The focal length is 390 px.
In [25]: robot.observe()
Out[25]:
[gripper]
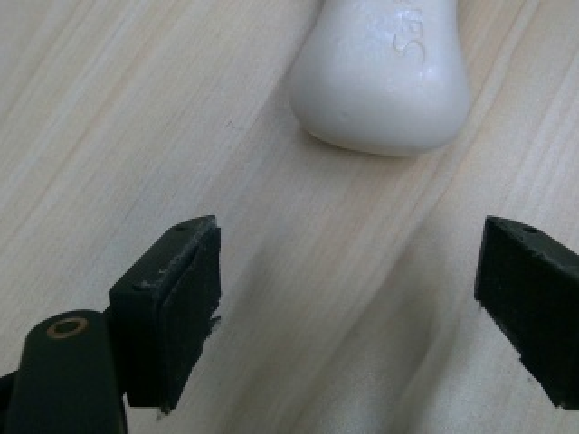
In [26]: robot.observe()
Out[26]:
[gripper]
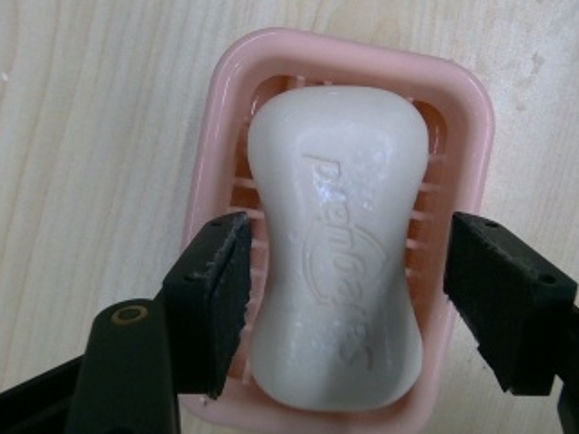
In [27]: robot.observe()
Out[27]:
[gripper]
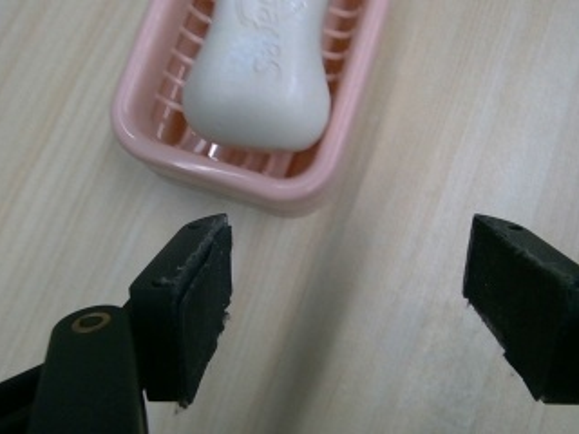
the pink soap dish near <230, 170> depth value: 0.138 m.
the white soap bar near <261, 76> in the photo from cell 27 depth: 0.127 m.
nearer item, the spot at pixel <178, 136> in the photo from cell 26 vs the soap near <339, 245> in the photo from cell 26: The soap near <339, 245> in the photo from cell 26.
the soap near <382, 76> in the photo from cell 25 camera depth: 0.102 m.
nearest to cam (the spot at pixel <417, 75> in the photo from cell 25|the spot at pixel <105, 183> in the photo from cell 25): The spot at pixel <417, 75> in the photo from cell 25.
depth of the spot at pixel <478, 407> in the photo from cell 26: 0.151 m.
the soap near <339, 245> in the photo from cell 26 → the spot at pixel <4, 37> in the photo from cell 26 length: 0.148 m.
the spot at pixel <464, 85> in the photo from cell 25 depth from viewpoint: 0.108 m.
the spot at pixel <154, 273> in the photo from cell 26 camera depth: 0.154 m.
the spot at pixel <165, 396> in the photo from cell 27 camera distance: 0.073 m.
